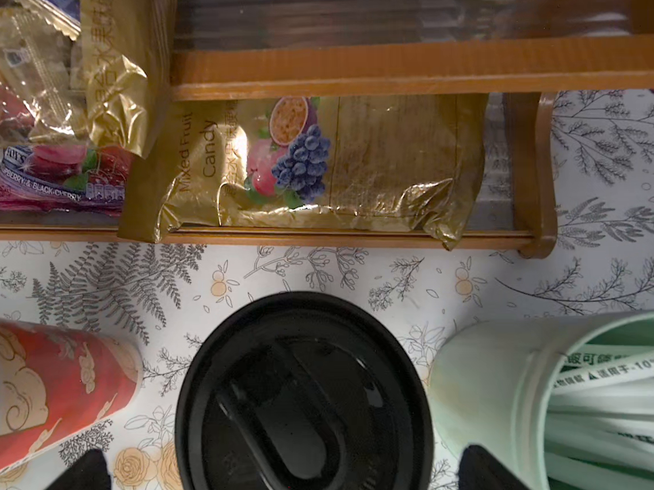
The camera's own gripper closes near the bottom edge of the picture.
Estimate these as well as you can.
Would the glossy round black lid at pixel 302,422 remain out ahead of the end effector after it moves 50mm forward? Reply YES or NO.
NO
